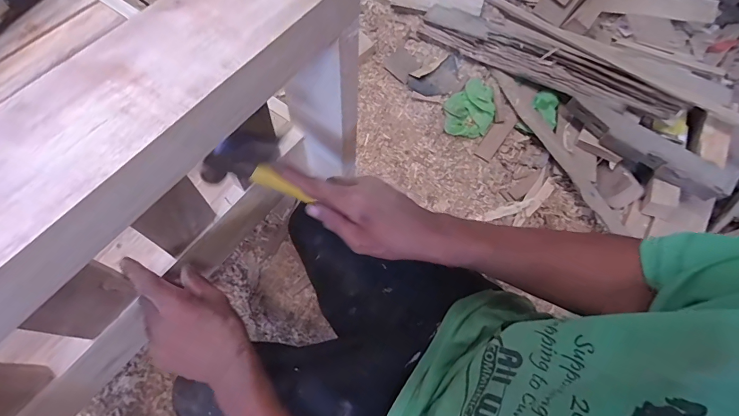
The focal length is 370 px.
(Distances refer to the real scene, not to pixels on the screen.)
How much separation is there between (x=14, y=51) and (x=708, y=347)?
0.943 meters

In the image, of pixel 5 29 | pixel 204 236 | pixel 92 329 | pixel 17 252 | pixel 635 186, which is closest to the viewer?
pixel 17 252

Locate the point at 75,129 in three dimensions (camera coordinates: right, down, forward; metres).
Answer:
(-0.182, -0.049, 0.230)

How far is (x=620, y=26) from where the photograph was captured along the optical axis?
1065mm

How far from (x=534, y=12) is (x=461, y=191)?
568mm

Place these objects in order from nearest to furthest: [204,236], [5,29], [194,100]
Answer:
[194,100] < [204,236] < [5,29]

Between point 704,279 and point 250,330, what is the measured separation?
765 millimetres

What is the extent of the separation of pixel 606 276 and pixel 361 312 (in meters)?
0.306

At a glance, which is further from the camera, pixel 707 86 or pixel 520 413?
pixel 707 86

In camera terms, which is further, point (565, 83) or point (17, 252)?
point (565, 83)

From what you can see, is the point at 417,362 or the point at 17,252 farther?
the point at 417,362

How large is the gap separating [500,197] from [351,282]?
0.513 meters

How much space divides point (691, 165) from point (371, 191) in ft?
2.679

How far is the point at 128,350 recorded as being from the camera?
1.666 feet

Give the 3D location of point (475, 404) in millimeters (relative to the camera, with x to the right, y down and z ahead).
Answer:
(105, 194, 373)

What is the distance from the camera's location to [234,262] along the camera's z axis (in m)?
0.874

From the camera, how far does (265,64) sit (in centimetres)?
27.8

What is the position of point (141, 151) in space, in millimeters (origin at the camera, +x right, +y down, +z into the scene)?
(-140, -35, 227)

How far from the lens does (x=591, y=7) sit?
1072 millimetres

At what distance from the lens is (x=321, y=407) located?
46.3cm

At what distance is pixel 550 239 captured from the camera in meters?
0.394

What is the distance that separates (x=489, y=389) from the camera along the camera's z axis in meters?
0.372

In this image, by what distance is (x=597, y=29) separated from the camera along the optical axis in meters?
1.055
